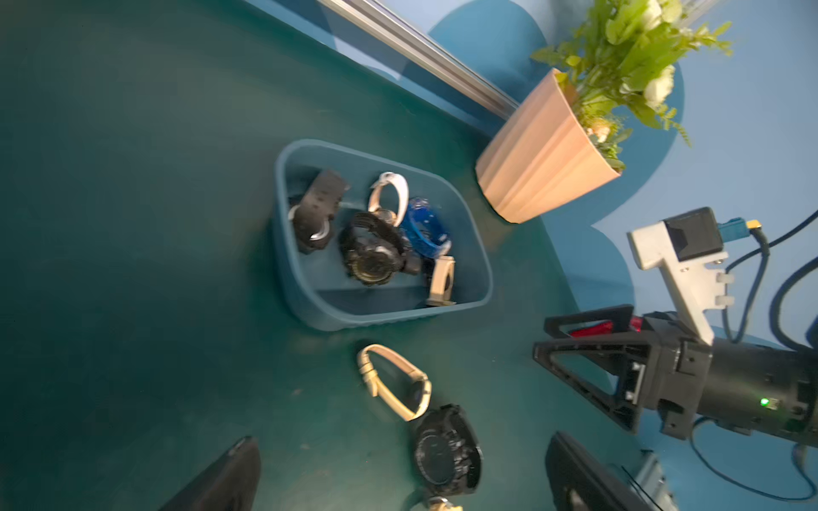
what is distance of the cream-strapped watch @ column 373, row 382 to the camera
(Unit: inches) 10.1 in
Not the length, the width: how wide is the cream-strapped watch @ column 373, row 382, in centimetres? 4.2 cm
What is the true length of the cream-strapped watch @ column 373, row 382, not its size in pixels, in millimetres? 77 mm
